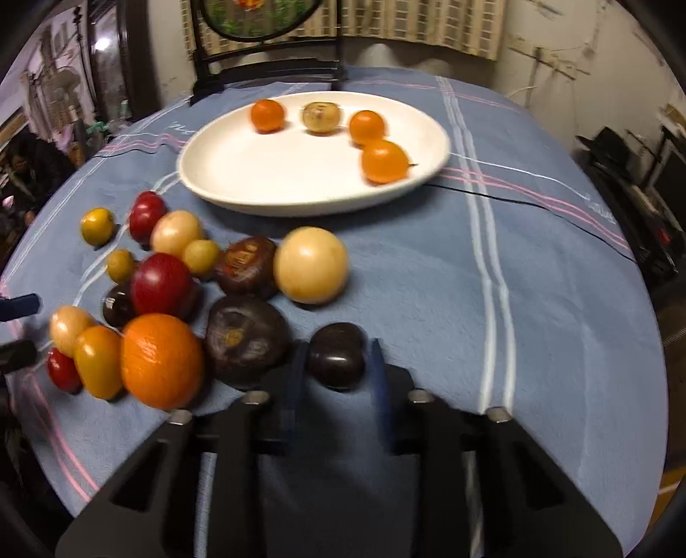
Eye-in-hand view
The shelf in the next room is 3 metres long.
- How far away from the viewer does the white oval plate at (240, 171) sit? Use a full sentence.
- The white oval plate at (240, 171) lies at roughly 21.9 cm from the camera.
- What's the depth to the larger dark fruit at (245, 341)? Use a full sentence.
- The distance between the lens and the larger dark fruit at (245, 341) is 10.6 cm.
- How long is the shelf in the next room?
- 3 metres
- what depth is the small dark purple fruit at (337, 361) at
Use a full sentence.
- From where the picture was taken, the small dark purple fruit at (337, 361) is about 10.6 cm away.
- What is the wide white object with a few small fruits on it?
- It is a white plate.
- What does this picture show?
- A gripper is reaching for a dark round fruit on a blue cloth, next to other colourful fruits and a white plate holding a few more.
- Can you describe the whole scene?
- A table covered with a blue striped cloth holds a cluster of red, yellow, orange and dark fruits on the left. Behind them is a white plate with a few small fruits on it, and a black gripper reaches in from the bottom. Patterned fabric and a pale wall can be seen in the background.
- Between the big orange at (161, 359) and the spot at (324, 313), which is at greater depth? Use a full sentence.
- Checking the big orange at (161, 359) against the spot at (324, 313), the farther from the camera turns out to be the spot at (324, 313).
